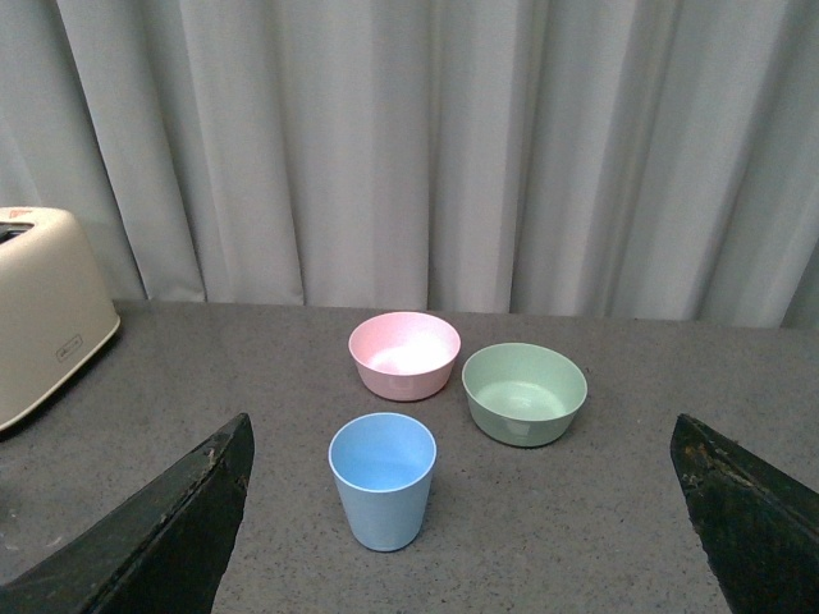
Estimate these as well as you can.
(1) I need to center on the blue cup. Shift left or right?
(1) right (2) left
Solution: 2
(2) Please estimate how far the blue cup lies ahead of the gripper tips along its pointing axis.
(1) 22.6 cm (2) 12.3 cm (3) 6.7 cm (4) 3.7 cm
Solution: 1
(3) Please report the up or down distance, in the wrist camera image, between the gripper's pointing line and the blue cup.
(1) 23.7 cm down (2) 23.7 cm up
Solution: 1
